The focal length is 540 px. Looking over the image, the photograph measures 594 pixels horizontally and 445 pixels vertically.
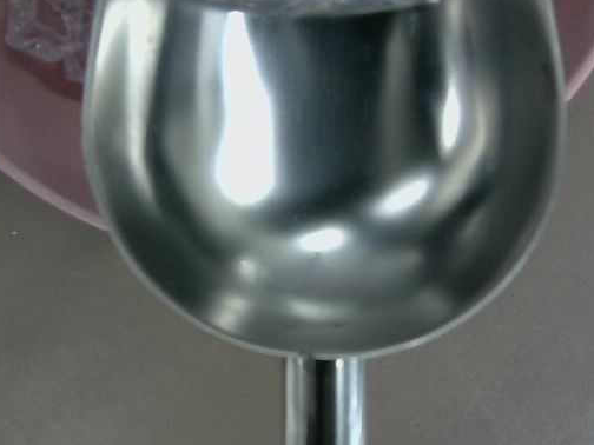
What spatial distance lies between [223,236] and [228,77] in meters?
0.036

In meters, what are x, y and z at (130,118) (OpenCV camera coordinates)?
(-0.036, -0.022, 0.116)

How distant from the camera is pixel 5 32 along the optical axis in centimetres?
16.8

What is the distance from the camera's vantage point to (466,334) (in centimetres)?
26.5

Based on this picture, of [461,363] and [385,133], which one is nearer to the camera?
[385,133]

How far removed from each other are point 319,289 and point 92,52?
2.73 inches

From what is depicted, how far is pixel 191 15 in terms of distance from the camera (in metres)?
0.121

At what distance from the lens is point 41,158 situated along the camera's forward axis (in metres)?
0.154

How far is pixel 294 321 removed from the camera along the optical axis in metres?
0.112

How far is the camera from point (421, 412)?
10.84 inches

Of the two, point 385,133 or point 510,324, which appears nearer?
point 385,133

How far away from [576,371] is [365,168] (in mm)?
214

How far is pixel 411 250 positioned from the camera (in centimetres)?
11.9

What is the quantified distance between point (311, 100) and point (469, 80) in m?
0.035

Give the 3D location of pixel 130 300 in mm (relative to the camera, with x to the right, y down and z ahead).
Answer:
(-79, 37, 255)

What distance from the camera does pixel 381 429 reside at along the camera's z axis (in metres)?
0.277

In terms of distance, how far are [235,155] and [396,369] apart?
0.184 meters

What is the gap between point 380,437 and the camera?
27.8cm

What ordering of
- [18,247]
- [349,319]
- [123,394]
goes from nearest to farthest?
[349,319], [18,247], [123,394]

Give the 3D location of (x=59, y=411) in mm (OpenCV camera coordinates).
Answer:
(-121, 96, 269)

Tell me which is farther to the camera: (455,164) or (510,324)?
(510,324)

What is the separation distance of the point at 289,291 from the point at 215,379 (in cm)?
16.8

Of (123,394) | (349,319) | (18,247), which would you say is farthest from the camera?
(123,394)
